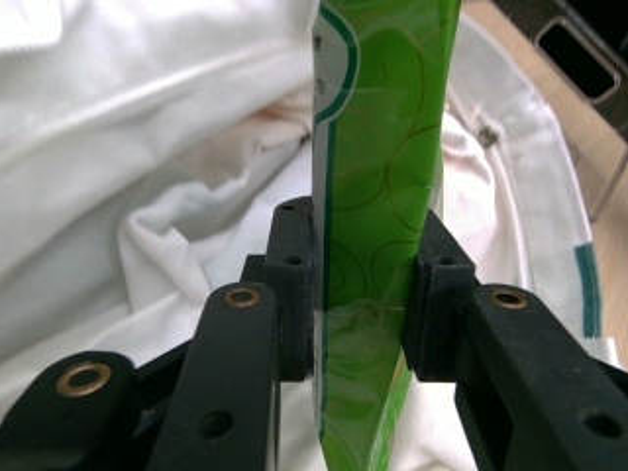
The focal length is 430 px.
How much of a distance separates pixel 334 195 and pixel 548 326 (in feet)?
0.137

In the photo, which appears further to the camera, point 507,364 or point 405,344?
point 405,344

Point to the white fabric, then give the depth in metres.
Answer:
(53, 177), 0.132 metres

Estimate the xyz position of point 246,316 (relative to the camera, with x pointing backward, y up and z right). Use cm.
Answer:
(-7.1, -1.3, -1.1)

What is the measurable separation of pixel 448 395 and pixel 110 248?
0.479 ft

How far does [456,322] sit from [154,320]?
0.118m

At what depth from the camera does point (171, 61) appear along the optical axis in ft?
0.506

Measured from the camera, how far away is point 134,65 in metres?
0.144

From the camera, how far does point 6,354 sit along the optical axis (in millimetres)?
142

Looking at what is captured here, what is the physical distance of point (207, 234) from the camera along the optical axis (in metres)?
0.187

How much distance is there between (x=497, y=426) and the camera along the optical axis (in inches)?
2.70

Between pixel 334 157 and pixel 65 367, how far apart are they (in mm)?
53

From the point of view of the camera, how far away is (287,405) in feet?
0.572

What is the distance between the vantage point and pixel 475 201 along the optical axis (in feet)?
0.685

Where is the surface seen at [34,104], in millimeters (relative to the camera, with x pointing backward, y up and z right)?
(-120, 37, -79)

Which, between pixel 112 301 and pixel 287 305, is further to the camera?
pixel 112 301

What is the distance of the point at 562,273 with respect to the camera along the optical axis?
0.586ft

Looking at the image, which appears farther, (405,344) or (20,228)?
(20,228)
